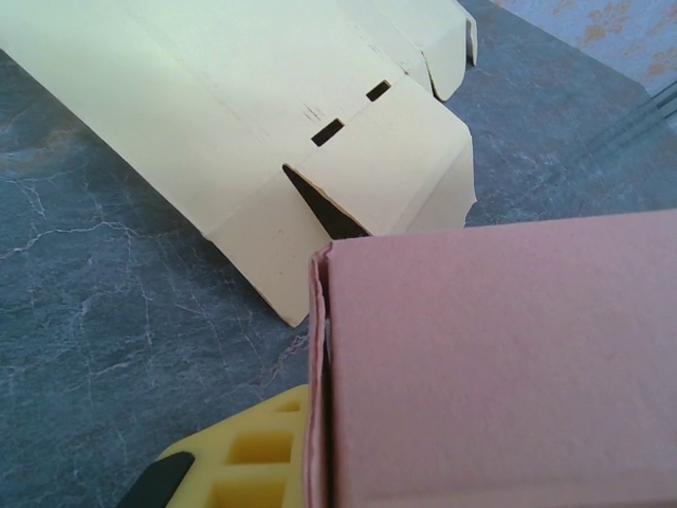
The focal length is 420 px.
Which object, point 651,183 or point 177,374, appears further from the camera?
point 651,183

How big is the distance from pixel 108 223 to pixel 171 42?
0.07 m

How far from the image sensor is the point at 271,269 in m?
0.14

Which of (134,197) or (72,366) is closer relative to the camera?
(72,366)

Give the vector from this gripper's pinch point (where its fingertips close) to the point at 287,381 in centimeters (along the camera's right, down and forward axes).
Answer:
(-1.7, 0.7, 4.5)

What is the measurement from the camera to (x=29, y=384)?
106 mm

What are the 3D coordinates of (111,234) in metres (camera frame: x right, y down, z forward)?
(-0.071, -0.007, 0.133)

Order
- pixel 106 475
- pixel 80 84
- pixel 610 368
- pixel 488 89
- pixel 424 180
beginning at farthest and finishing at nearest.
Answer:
1. pixel 488 89
2. pixel 424 180
3. pixel 80 84
4. pixel 106 475
5. pixel 610 368

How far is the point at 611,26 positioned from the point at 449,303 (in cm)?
59.5

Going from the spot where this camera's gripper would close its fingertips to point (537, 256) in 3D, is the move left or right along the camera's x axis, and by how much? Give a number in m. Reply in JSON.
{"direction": "right", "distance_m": 0.028}

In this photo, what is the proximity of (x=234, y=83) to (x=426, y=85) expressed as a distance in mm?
125

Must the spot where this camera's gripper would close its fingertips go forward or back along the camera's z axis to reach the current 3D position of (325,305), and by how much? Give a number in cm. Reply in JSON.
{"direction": "back", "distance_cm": 3.2}

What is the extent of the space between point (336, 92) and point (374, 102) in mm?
20

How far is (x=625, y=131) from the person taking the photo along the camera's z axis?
17.40 inches

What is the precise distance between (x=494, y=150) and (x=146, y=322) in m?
0.24

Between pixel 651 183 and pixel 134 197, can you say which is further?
pixel 651 183

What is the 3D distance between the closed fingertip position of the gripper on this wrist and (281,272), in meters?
0.06

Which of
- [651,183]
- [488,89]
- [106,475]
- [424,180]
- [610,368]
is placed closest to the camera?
[610,368]

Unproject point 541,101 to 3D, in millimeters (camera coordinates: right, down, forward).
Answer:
(184, -136, 365)

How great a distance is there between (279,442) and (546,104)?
39.3 centimetres

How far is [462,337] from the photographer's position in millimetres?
53

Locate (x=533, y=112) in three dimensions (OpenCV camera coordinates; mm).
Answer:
(166, -118, 343)

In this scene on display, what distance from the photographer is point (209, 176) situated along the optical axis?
135mm

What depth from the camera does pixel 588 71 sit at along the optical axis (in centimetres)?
48.0

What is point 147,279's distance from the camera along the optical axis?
132mm

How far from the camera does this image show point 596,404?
0.154 feet

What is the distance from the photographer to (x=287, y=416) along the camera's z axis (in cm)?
7.5
